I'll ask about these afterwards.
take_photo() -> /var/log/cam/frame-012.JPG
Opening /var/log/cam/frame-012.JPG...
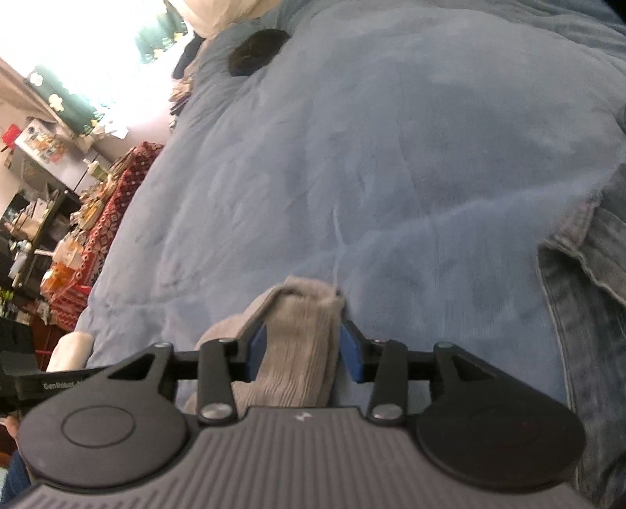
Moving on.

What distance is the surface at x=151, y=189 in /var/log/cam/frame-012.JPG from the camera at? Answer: 61.7 centimeters
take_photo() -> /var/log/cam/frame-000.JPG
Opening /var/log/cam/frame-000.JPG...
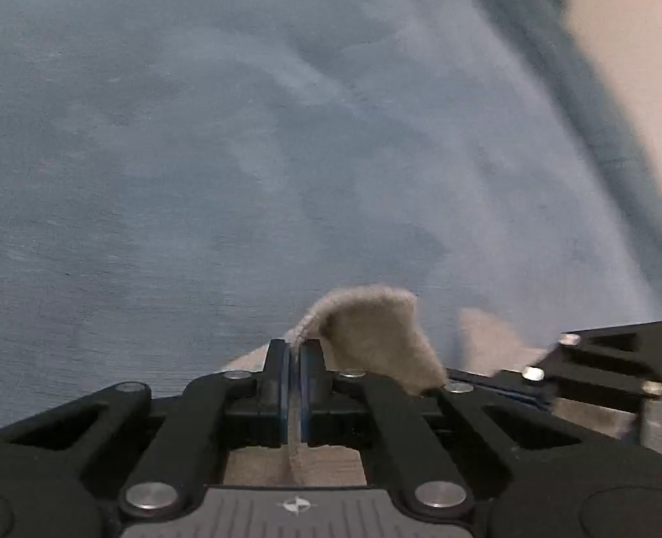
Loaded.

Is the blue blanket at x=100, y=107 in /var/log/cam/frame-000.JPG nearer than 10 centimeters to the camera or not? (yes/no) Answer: no
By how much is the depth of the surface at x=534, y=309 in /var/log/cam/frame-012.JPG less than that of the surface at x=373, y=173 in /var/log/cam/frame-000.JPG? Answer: 18.2 centimeters
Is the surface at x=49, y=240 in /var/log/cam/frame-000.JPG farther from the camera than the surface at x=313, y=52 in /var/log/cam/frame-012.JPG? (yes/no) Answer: no
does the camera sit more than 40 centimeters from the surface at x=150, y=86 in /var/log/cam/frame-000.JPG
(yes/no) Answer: no
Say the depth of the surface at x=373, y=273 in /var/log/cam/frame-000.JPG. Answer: 24.9 centimeters
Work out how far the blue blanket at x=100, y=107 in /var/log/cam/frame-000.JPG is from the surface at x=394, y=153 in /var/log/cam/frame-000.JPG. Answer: 18.4 centimeters
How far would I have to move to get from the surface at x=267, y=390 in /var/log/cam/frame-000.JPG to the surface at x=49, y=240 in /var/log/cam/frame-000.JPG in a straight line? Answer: 10.2 centimeters
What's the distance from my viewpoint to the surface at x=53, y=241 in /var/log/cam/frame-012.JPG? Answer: 222.8 centimeters
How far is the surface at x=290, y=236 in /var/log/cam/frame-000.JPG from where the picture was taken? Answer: 22.6 centimeters
